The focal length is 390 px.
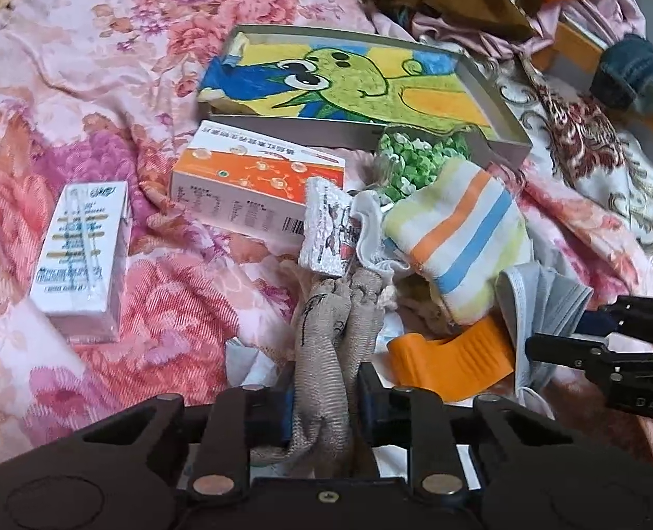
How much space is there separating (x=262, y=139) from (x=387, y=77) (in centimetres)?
27.1

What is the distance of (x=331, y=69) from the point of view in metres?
0.469

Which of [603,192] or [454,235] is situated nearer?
[454,235]

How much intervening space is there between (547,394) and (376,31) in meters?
0.612

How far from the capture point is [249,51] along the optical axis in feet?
1.528

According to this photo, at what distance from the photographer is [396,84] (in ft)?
1.538

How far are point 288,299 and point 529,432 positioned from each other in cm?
16.2

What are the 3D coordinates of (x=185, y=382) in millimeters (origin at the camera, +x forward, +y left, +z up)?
(184, 72, -60)

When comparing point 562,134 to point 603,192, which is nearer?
point 603,192

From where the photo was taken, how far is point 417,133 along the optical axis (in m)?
0.331

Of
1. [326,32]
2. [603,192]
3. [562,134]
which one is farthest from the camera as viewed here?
[326,32]

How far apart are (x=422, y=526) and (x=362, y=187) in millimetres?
286

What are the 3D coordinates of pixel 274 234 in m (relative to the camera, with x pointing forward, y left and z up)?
(0.282, 0.038, 0.022)

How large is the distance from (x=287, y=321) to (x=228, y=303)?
3.4cm

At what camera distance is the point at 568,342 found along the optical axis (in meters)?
0.199

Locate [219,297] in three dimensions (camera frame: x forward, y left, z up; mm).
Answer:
(211, 59, -18)

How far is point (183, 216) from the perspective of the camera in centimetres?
24.1

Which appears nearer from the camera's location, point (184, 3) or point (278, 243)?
point (278, 243)

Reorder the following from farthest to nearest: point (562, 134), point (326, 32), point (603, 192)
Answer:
point (326, 32) > point (562, 134) > point (603, 192)

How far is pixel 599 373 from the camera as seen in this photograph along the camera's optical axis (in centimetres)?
17.7

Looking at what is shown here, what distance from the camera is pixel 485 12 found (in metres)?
0.490

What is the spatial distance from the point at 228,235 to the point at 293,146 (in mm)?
93

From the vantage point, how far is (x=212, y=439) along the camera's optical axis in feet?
0.240
